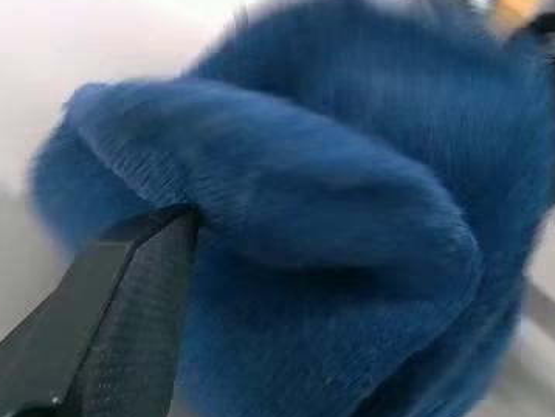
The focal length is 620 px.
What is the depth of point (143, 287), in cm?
7.7
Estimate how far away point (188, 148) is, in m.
0.099
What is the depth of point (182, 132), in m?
0.099
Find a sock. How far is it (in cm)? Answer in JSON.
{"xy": [323, 256], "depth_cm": 9.9}
